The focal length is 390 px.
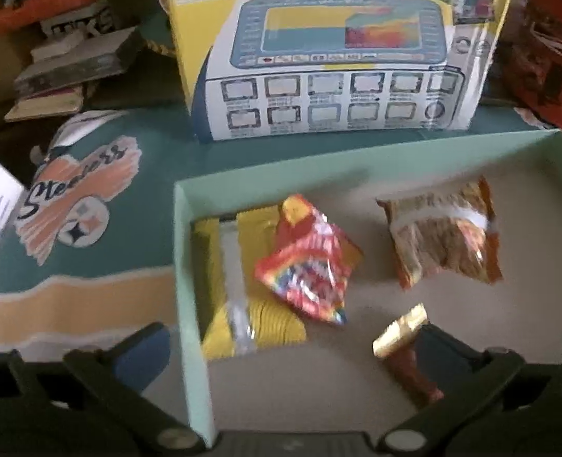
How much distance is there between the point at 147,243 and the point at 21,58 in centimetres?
42.5

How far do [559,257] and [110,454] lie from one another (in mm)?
369

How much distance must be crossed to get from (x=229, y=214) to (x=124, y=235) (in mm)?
102

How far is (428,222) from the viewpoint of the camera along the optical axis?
255 millimetres

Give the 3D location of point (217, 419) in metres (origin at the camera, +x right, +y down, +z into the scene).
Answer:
(-0.042, 0.125, 0.230)

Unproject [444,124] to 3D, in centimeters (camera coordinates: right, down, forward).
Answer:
(18.5, -11.9, 40.4)

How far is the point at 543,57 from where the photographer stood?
0.363 metres

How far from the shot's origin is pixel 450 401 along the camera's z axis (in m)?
0.070

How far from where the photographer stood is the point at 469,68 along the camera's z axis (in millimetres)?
340

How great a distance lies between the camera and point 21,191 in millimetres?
402

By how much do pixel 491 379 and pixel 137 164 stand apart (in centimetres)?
39.1

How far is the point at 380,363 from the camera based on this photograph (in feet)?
0.814

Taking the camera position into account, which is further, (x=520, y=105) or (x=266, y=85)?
(x=520, y=105)

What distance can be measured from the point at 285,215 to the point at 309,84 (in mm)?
168

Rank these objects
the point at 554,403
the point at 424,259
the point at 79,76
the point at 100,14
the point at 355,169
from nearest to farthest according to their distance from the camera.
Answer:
the point at 554,403 < the point at 424,259 < the point at 355,169 < the point at 79,76 < the point at 100,14

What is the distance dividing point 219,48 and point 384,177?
186 mm

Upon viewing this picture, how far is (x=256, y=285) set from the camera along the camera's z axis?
0.265 m

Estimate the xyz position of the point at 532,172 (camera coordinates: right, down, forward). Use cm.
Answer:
(27.2, -6.2, 35.6)

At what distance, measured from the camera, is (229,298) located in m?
0.262

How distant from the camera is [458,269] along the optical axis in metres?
0.252

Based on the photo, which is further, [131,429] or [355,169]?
[355,169]

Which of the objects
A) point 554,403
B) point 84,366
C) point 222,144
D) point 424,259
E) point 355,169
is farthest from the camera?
point 222,144

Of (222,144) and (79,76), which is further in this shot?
(79,76)
